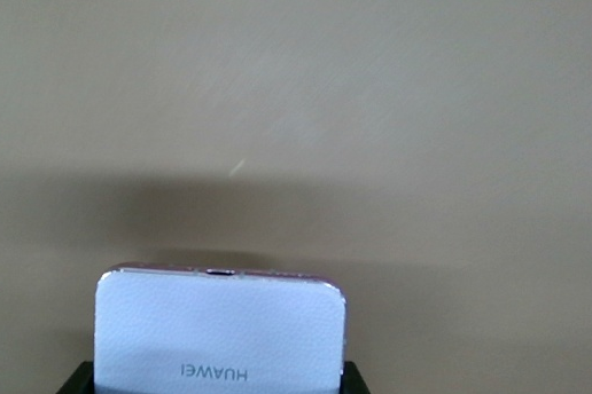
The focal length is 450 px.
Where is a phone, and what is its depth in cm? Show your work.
Pixel: (220, 361)
Endpoints: (94, 370), (339, 373)
Size in the image = √((339 - 94)² + (373 - 370)²) = 245 px
Real size ≈ 7.5 cm
Distance = focal length × real size / size in the image = 450 × 7.5 / 245 = 13.8 cm
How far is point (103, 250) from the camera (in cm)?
19.7
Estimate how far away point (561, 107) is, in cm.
18.7
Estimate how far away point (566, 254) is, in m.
0.196
